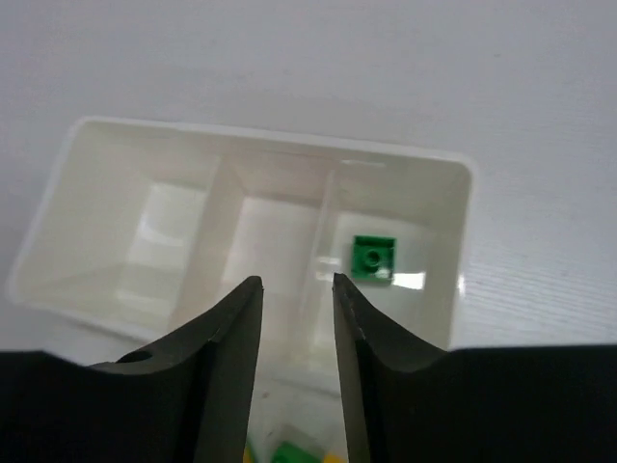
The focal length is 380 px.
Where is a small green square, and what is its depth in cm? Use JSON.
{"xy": [373, 251], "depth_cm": 29.6}
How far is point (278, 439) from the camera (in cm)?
28.5
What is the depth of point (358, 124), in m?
0.343
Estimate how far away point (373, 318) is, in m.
0.098
